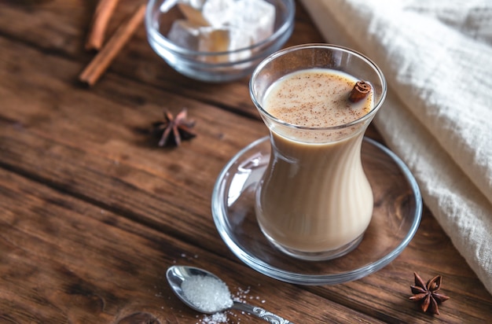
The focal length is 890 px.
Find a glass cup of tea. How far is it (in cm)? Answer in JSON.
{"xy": [315, 148], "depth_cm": 39.0}
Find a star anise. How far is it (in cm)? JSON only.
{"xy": [174, 128], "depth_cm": 49.3}
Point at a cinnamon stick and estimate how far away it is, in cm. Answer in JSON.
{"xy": [111, 48], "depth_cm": 55.1}
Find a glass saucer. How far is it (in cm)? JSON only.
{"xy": [329, 272], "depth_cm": 42.1}
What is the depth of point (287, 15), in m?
0.548
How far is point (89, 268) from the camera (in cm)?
43.6
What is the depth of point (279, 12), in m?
0.554
